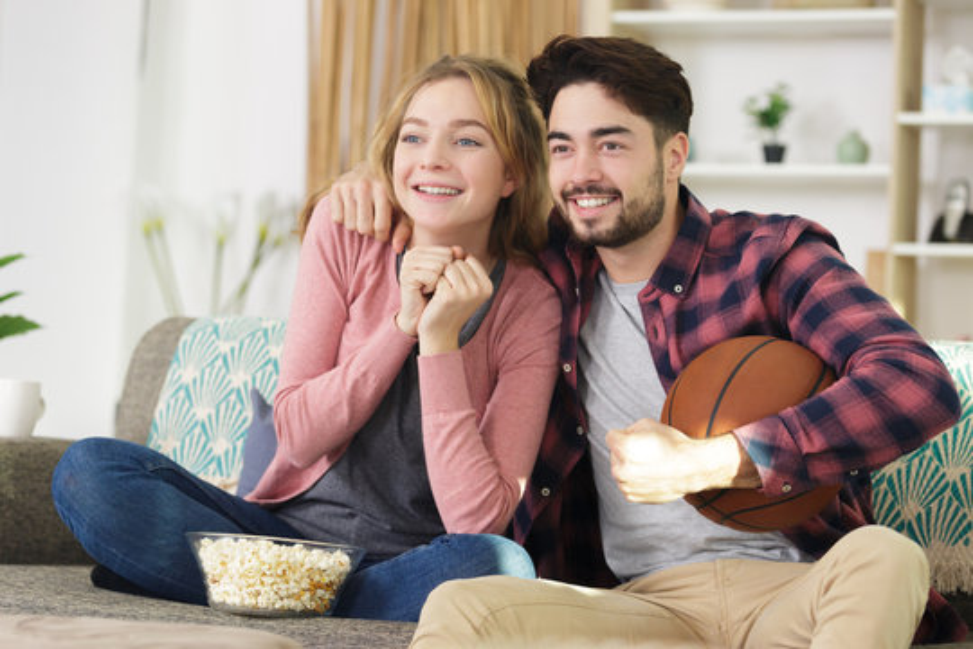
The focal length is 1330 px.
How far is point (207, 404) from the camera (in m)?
2.568
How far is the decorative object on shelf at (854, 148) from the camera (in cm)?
433.2
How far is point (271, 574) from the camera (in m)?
1.800
